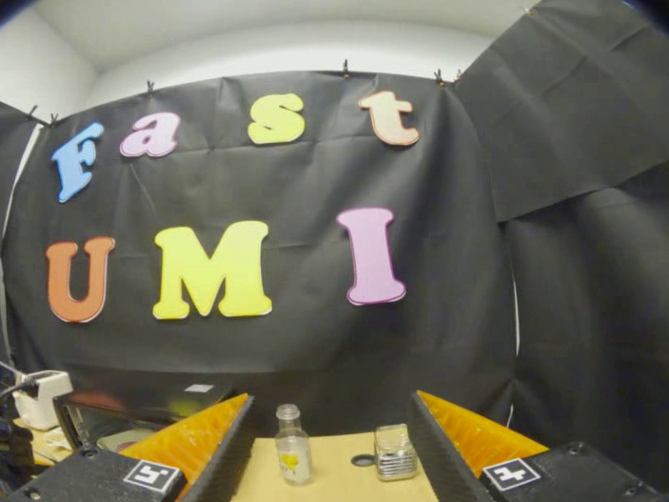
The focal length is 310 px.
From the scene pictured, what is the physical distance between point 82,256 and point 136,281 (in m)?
0.246

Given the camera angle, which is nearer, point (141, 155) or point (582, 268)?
point (582, 268)

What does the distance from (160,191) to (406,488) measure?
109.1 cm

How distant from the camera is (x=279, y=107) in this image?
0.997m

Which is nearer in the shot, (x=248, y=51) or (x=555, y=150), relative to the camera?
(x=555, y=150)

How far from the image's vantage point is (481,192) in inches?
37.18

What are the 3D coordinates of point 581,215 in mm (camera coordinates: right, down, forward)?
(615, -119, 578)

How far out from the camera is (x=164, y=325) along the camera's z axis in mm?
759

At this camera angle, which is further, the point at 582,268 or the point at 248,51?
the point at 248,51

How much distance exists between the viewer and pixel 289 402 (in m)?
0.733

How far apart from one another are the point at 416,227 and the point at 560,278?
0.458 metres

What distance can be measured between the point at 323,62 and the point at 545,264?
1.231 metres

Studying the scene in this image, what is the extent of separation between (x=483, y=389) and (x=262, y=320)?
708mm

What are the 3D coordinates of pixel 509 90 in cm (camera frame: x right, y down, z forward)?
(58.7, -63.1, 77.8)

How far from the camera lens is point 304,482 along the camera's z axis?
1.311ft

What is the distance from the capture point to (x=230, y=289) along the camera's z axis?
81.4 cm

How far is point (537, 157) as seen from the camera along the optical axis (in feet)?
2.349

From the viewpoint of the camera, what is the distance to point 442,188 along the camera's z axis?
3.132ft

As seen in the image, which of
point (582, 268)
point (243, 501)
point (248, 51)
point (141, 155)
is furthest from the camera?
point (248, 51)

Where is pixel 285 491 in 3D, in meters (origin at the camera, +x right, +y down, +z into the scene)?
(-0.085, 0.475, 0.375)

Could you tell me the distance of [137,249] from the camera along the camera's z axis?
0.807 m

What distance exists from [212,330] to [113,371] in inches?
14.98

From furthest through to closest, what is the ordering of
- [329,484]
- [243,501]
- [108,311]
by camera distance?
[108,311] → [329,484] → [243,501]
